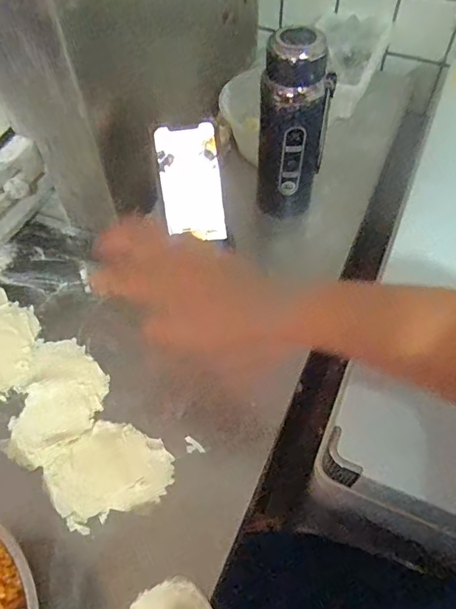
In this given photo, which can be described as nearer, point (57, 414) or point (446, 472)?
point (446, 472)

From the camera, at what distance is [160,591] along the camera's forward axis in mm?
335

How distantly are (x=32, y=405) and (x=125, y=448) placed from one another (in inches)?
4.54

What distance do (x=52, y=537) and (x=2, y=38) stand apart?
452mm

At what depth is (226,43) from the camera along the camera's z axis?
72.0cm

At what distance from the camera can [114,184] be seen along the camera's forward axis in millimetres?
554

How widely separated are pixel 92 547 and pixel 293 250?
39.5 cm

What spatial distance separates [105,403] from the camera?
1.647 feet

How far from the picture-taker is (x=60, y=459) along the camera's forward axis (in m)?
0.465

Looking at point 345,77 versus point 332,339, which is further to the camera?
point 345,77

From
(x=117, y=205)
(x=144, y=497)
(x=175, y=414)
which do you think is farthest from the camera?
(x=117, y=205)

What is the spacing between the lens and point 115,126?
20.63 inches

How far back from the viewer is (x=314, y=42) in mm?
484

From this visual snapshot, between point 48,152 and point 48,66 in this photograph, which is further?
point 48,152

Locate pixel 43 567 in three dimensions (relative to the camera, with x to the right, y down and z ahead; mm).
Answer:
(-163, 232, 421)

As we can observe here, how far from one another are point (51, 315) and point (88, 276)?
0.065m

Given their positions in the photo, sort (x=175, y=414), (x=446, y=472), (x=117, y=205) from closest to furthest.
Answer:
1. (x=446, y=472)
2. (x=175, y=414)
3. (x=117, y=205)

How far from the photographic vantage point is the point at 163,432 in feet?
1.588

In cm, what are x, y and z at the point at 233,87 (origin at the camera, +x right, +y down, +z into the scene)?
(0.8, -32.3, 70.9)

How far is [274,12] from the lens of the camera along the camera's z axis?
87.5cm

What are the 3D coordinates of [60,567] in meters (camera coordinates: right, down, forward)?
(-0.148, 0.233, 0.422)

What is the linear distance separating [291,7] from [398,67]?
0.221 metres

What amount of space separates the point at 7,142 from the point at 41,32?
6.03 inches
